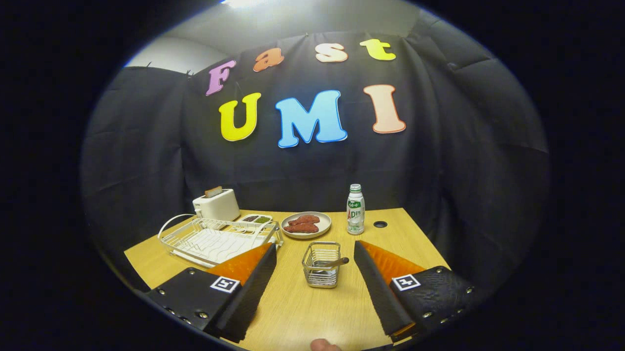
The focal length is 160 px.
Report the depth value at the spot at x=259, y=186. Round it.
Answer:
87 centimetres
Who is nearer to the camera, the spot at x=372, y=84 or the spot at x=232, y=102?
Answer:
the spot at x=372, y=84
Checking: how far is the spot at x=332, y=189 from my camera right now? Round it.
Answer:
79 centimetres
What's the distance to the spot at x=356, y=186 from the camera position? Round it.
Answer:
52 centimetres
